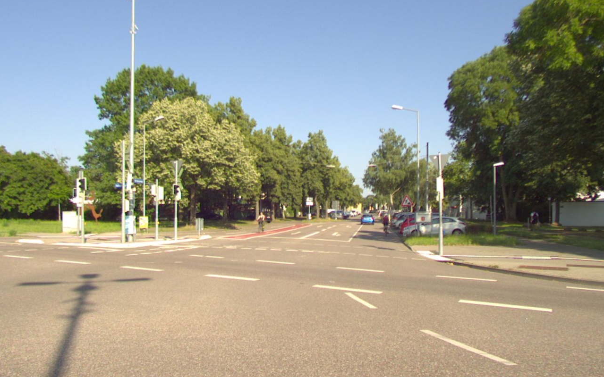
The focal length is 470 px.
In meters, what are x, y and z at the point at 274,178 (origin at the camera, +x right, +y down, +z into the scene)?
(-3.60, -1.28, 60.46)

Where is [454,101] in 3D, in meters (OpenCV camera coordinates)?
(18.45, -10.24, 59.20)

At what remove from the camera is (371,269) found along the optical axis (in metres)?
13.8

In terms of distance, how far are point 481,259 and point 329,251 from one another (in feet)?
20.1

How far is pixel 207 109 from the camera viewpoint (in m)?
43.5

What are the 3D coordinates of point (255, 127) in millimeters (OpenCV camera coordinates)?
(-5381, -6799, 53761)

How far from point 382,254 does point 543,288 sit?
9865mm

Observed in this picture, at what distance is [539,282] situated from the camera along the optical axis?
37.8 ft

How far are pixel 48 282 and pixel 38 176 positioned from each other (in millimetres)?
64332

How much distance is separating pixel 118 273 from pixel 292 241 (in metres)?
16.6

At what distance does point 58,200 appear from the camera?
6222cm

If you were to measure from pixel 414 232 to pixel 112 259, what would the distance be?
22230 millimetres

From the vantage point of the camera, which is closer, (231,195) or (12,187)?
(231,195)

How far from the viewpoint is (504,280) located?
11.5m

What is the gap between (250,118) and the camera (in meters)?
53.6

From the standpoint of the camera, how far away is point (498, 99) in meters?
57.0

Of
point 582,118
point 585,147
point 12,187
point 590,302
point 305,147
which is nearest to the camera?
point 590,302

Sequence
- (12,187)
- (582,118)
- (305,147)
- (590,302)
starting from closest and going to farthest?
(590,302) → (582,118) → (12,187) → (305,147)

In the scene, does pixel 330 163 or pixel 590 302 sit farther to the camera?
pixel 330 163

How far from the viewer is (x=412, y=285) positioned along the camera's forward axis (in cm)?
1044

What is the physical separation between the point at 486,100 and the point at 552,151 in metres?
26.6

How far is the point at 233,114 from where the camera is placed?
53938 mm
